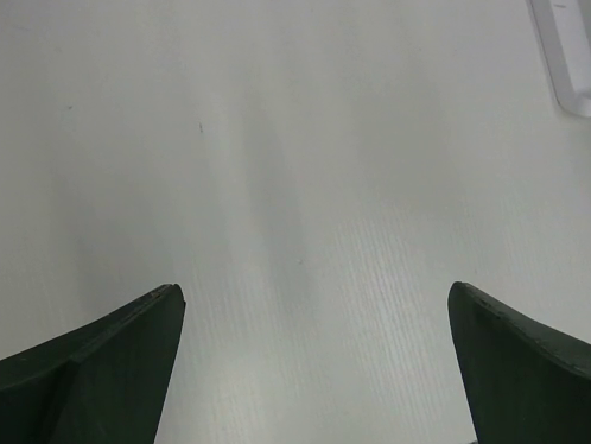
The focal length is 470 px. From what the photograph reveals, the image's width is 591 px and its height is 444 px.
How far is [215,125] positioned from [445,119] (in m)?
0.183

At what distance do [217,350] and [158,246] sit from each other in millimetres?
81

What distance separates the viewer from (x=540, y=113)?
39.5 cm

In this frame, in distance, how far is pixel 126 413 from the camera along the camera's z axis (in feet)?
0.351

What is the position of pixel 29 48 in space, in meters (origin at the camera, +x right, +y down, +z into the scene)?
(-0.176, -0.115, 0.312)

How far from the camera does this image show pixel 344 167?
350mm

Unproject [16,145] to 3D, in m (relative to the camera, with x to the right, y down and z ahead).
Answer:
(-0.180, -0.049, 0.303)

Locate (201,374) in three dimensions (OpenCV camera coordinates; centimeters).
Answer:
(-6.3, 10.3, 31.1)

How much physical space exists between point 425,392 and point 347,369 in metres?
0.065

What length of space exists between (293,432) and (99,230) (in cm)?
19.1

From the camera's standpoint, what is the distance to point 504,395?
10.2 cm

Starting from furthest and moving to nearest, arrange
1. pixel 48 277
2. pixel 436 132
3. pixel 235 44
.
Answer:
1. pixel 436 132
2. pixel 235 44
3. pixel 48 277

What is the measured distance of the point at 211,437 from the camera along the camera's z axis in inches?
12.10

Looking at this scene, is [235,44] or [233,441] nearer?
[233,441]

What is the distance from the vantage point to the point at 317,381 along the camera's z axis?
1.071ft

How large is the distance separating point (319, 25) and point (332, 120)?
0.075 metres

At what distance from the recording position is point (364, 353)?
0.336m

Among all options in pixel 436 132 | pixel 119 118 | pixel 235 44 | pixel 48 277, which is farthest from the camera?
pixel 436 132

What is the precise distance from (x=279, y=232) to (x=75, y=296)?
0.140m

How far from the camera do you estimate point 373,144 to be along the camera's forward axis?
0.357 meters

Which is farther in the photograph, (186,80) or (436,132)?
(436,132)

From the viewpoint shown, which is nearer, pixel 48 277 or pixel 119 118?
pixel 48 277

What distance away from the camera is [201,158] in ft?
1.074
